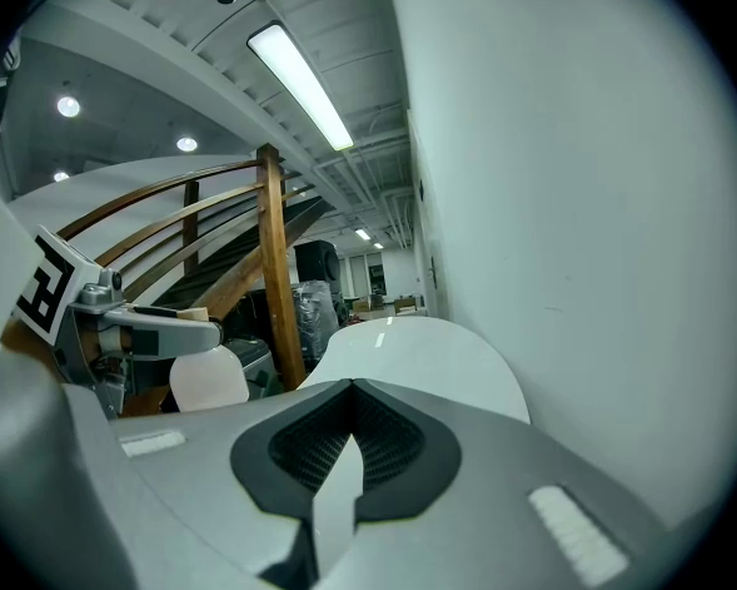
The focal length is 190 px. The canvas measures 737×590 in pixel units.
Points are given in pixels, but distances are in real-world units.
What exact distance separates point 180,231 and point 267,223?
142.9 centimetres

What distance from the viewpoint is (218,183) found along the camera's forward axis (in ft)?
6.196

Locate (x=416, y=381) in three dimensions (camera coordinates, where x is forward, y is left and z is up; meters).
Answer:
(0.421, -0.113, -0.202)

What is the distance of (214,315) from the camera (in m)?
0.896

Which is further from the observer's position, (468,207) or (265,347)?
(265,347)

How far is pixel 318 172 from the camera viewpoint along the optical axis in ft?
6.013

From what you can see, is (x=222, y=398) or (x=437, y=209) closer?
(x=222, y=398)

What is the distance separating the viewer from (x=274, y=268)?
1276 mm

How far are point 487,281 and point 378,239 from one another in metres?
3.178

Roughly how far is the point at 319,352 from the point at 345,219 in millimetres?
2342

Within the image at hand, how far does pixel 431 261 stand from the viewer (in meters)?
1.905

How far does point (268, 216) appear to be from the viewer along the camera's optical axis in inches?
49.09

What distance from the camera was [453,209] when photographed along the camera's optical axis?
0.727m

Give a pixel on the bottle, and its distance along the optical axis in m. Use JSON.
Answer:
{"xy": [207, 378], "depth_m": 0.118}

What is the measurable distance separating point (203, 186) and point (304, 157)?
4.736 feet

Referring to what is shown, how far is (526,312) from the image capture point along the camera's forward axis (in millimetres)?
319

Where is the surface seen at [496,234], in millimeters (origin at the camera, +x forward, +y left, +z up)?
(405, -310, 142)

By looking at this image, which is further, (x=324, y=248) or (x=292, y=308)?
(x=324, y=248)
